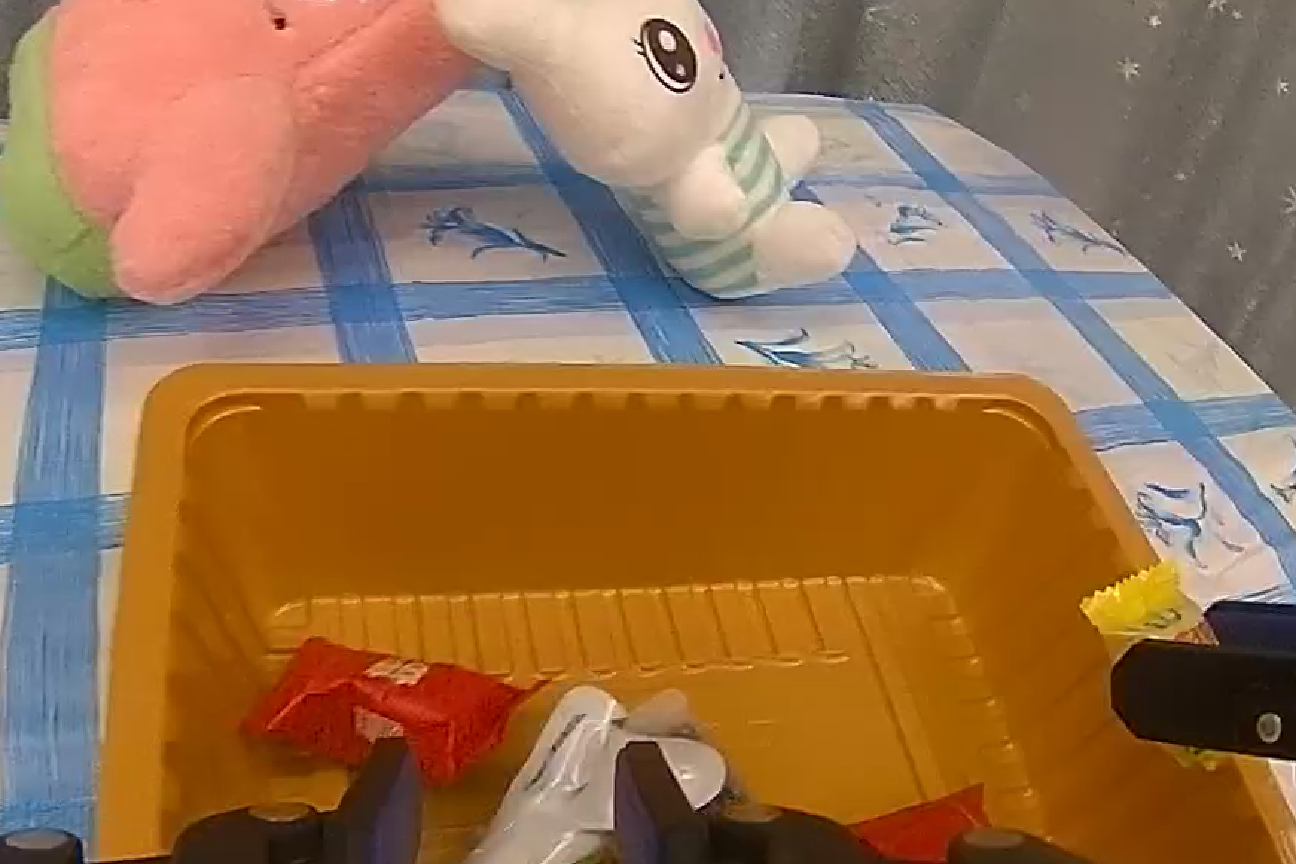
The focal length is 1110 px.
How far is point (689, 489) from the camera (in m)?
0.31
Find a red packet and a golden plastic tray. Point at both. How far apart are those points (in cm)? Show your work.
Red packet: pixel (390, 707), depth ≈ 25.8 cm
Golden plastic tray: pixel (628, 478), depth ≈ 30.8 cm
Gap in the image plane ≈ 8.2 cm
Depth gap = 30.8 − 25.8 = 5.0 cm
Total distance = √(gap in the image plane² + depth gap²) = √(8.2² + 5.0²) = 9.6 cm
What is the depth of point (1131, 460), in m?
0.42
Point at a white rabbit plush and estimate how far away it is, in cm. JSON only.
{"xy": [673, 103], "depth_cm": 37.9}
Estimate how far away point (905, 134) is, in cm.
64.1
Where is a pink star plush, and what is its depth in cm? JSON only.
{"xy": [253, 75], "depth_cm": 35.8}
